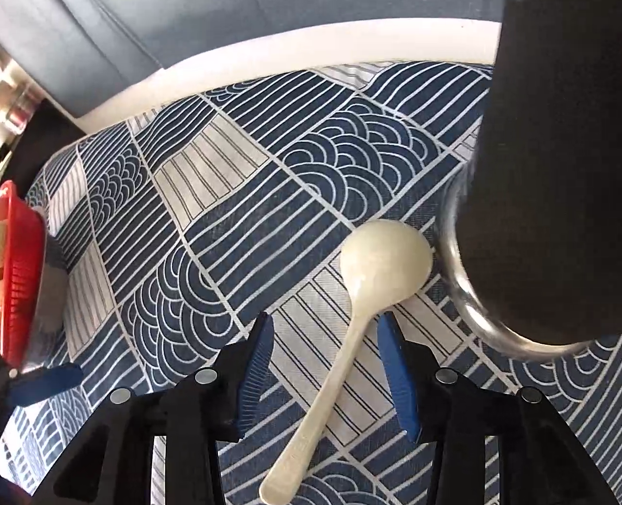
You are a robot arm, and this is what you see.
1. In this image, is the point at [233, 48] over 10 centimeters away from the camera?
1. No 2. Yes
2
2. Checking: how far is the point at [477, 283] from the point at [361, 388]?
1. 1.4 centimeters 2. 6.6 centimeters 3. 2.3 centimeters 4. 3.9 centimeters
2
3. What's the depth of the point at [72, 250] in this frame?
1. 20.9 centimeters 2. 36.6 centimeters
1
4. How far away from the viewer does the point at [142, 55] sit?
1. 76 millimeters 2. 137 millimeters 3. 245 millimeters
3
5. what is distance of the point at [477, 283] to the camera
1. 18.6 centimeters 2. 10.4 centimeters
2
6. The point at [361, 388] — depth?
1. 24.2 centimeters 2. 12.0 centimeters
2
